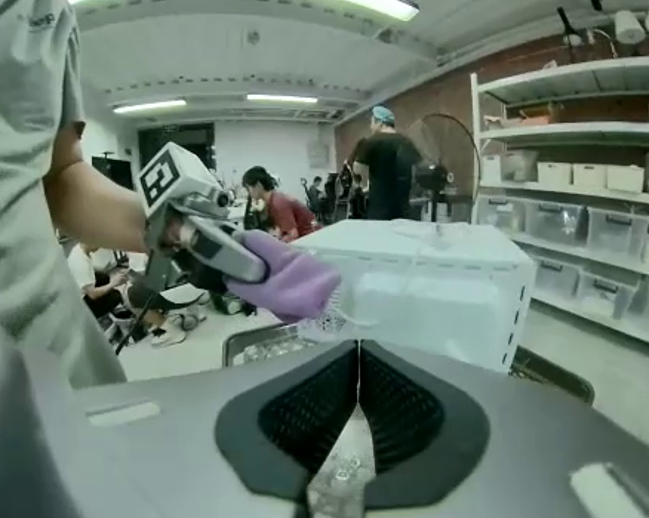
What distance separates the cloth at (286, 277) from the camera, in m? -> 0.210 meters
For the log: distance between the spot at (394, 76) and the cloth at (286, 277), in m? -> 4.325 meters
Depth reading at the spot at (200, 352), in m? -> 0.558 meters
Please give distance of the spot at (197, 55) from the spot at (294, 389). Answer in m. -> 3.874 meters
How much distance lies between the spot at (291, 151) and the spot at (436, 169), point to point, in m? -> 4.317 meters
